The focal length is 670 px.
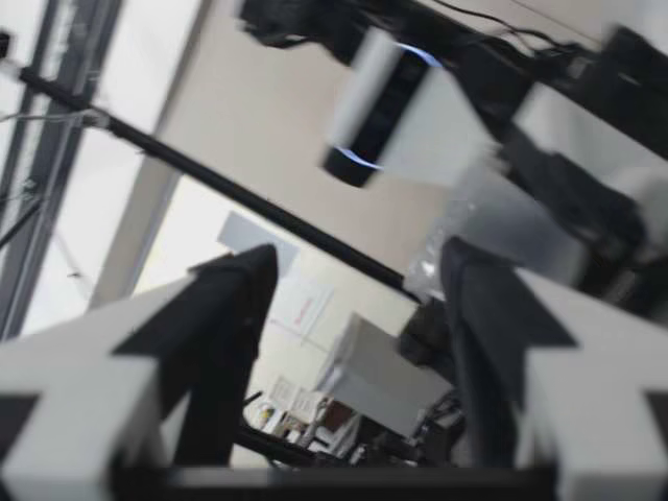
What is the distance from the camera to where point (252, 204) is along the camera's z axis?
3.171 feet

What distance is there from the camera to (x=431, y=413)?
106.2 cm

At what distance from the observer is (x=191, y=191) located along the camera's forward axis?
11.099ft
